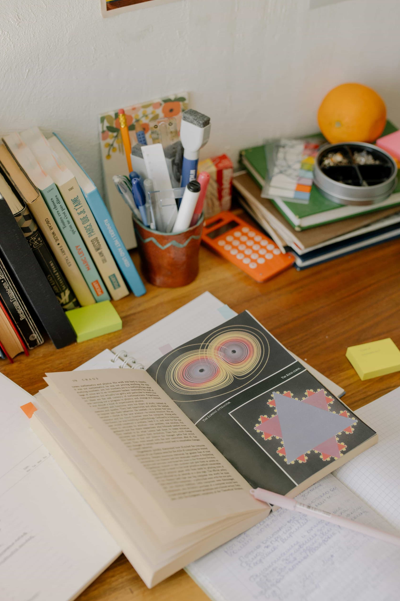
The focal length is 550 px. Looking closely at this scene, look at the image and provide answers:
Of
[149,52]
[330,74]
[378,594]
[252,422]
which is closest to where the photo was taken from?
[378,594]

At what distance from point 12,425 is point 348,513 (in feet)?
1.40

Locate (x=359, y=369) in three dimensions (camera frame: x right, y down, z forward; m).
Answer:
(0.23, 0.10, 0.80)

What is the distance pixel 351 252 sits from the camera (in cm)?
101

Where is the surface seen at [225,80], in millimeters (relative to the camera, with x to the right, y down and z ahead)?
(44, -381, 950)

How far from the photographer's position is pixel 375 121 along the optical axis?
3.24ft

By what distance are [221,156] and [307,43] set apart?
25 cm

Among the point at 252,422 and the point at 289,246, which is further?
the point at 289,246

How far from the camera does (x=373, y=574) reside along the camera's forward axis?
0.58 m

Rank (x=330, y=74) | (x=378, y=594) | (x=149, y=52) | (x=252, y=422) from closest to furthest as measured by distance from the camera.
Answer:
1. (x=378, y=594)
2. (x=252, y=422)
3. (x=149, y=52)
4. (x=330, y=74)

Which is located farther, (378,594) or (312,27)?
(312,27)

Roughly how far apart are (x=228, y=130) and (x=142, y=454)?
653 millimetres

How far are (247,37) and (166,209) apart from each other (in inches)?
13.1

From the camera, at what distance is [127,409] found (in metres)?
0.66

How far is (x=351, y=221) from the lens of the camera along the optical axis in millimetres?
967

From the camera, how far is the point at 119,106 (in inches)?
34.6

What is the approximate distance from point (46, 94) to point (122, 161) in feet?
0.53

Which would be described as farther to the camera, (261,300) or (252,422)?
(261,300)

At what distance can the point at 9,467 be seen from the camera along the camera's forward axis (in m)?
0.67

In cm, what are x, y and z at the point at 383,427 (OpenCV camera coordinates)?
(24, 17, 73)

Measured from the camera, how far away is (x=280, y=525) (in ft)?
2.07

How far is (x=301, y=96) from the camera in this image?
105 centimetres

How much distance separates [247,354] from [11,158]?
1.42ft
